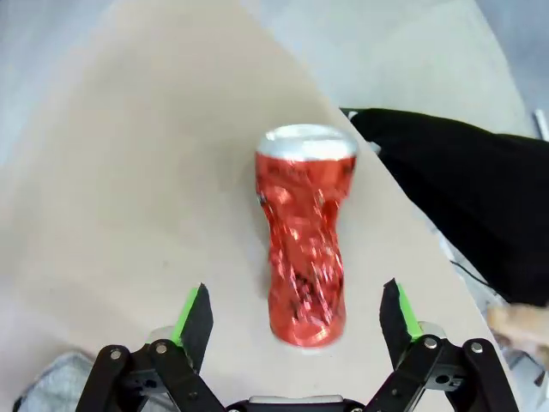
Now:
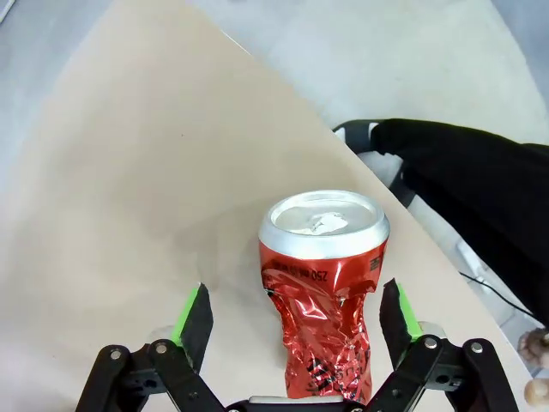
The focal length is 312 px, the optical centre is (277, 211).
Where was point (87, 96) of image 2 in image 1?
[119, 44]
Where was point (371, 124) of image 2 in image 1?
[351, 113]
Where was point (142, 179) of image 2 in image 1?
[159, 114]
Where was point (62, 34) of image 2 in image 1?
[58, 12]
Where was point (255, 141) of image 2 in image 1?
[255, 88]
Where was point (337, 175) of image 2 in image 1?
[319, 121]
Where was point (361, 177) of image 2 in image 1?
[338, 124]
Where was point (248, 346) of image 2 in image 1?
[236, 275]
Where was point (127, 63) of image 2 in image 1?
[156, 20]
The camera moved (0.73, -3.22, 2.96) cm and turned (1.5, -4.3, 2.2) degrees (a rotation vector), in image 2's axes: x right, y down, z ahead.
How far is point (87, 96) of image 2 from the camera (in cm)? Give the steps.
In image 1: (119, 44)
Lens distortion: too large to triangulate
Depth ≈ 11.7 cm
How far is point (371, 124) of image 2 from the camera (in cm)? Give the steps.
In image 1: (351, 113)
Lens distortion: too large to triangulate
Depth ≈ 101.0 cm
